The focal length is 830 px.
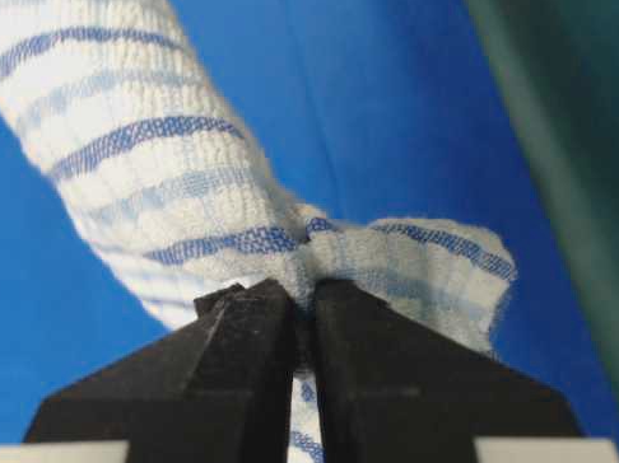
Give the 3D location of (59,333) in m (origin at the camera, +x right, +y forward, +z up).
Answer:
(-0.154, 0.506, -0.063)

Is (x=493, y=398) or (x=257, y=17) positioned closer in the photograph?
(x=493, y=398)

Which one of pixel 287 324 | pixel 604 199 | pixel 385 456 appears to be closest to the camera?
pixel 385 456

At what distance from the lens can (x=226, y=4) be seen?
632 mm

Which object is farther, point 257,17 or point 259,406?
point 257,17

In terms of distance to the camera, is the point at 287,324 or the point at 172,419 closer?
the point at 172,419

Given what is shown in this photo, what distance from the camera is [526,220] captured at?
0.590 m

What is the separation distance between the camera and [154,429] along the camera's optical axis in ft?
0.260

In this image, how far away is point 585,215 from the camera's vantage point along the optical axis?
555 millimetres

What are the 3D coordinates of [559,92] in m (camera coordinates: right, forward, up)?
(0.171, 0.569, 0.095)

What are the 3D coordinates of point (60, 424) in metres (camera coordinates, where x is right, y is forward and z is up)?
(-0.024, 0.080, -0.019)

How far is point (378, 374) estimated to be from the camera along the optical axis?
3.68 inches

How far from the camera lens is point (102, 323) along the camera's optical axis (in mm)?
512

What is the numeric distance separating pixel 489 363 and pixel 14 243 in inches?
18.84

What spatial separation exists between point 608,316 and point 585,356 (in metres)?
0.032

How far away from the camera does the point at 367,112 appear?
0.610m

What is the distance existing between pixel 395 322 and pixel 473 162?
19.97 inches

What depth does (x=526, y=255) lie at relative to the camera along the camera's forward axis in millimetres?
579

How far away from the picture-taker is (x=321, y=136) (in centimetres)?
59.5

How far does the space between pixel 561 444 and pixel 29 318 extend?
47.4 centimetres

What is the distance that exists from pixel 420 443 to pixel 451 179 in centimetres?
53.0

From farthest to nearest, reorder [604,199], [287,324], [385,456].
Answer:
[604,199] → [287,324] → [385,456]

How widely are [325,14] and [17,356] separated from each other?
0.341 m
